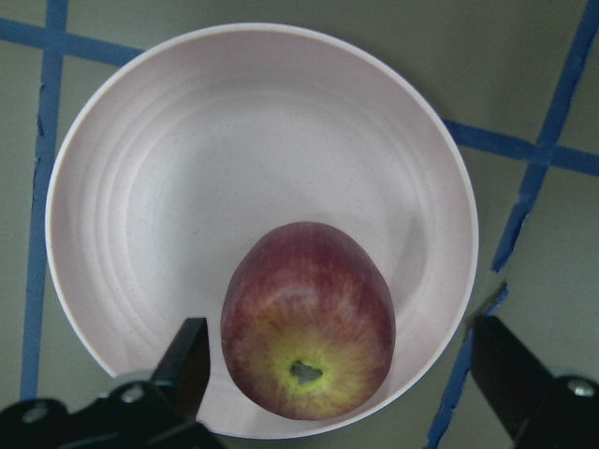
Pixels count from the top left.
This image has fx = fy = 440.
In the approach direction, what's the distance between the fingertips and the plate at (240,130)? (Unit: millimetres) In the pointing direction, the distance still to close between the jaws and the plate at (240,130) is 64 millimetres.
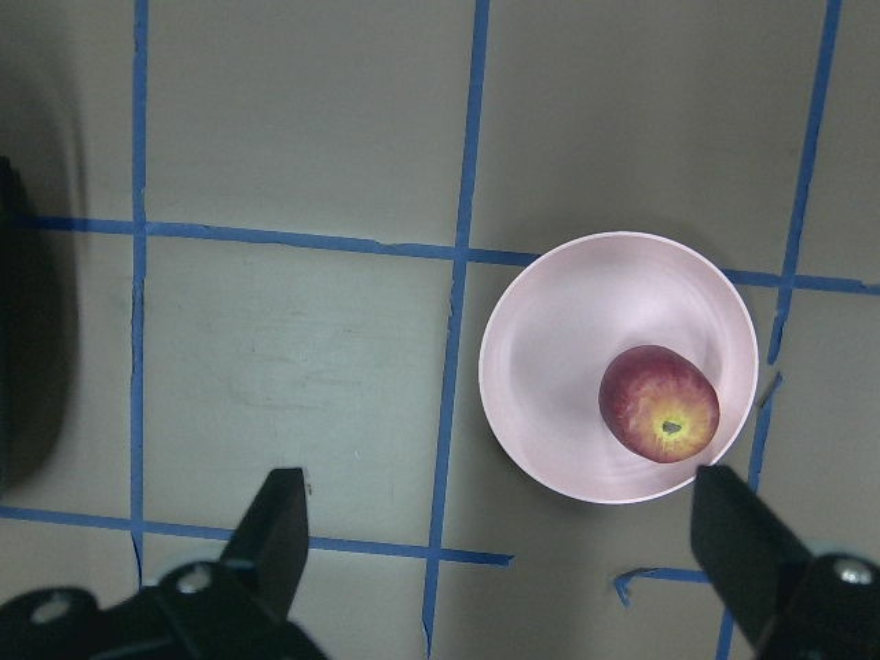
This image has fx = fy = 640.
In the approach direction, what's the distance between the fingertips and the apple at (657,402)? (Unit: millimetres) In the pointing direction, the distance still to close between the jaws and the apple at (657,402) is 248 millimetres.
